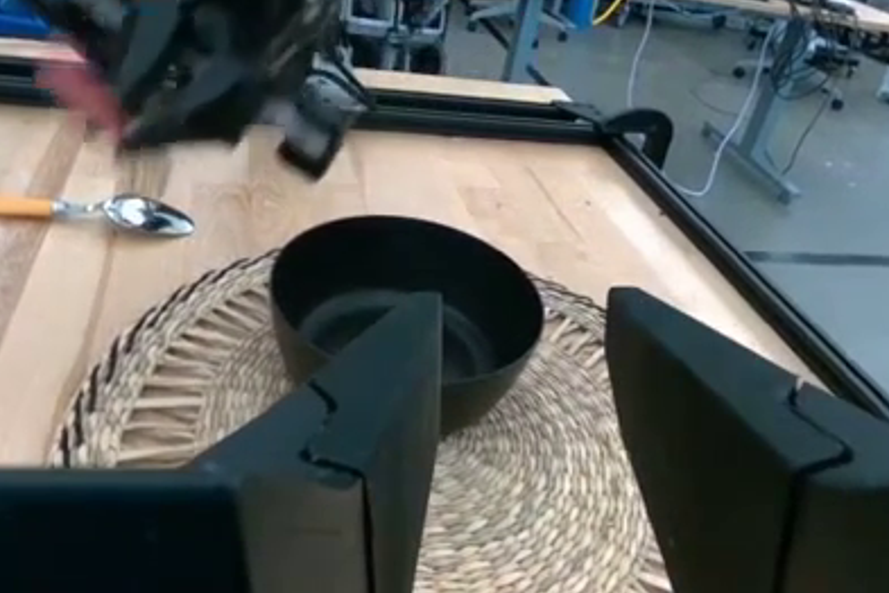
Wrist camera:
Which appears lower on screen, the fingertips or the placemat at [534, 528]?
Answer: The placemat at [534, 528].
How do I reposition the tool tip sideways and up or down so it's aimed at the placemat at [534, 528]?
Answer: Right: 3.1 cm, down: 23.0 cm.
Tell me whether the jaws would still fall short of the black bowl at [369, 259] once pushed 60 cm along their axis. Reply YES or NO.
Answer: NO.
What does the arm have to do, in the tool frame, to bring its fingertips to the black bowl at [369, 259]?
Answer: Left: 6.6 cm, down: 15.9 cm, forward: 34.7 cm.
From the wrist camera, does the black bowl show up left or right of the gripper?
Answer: Left.
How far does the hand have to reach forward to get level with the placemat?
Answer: Approximately 18.7 cm.
